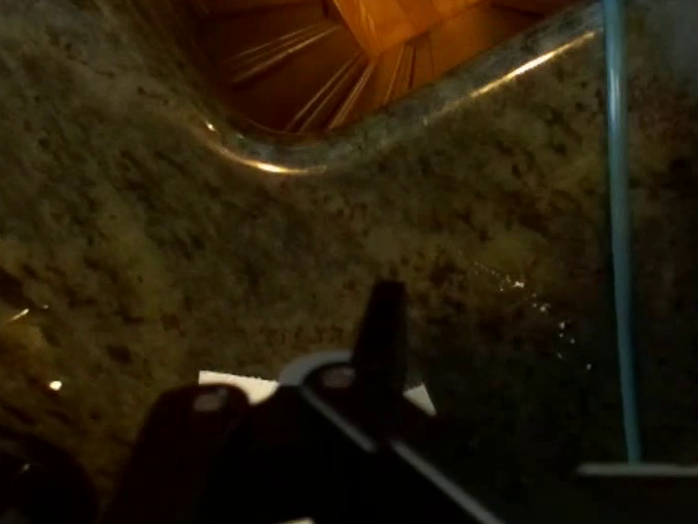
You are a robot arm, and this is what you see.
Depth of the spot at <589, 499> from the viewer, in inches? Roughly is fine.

approx. 3 inches

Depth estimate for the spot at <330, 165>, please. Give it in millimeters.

approx. 343 millimeters

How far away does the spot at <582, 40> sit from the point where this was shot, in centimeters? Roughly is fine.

approx. 31 centimeters

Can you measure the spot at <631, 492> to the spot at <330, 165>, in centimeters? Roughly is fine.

approx. 27 centimeters

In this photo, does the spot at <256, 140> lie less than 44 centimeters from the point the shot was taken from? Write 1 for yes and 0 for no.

1

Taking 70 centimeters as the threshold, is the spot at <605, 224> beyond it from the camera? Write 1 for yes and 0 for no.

0

